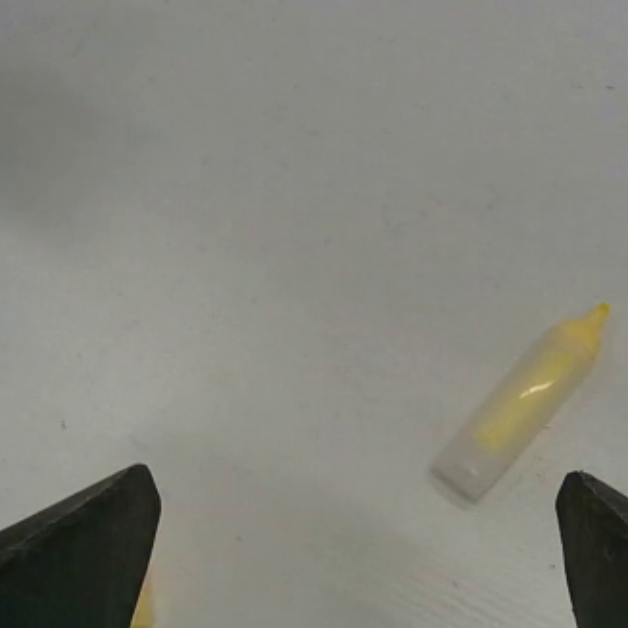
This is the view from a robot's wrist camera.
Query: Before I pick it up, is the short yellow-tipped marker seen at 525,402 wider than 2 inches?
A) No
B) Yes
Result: A) No
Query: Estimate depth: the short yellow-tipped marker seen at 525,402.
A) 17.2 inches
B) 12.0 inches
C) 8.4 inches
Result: B) 12.0 inches
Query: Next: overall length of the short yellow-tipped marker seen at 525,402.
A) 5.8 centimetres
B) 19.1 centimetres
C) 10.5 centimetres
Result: C) 10.5 centimetres
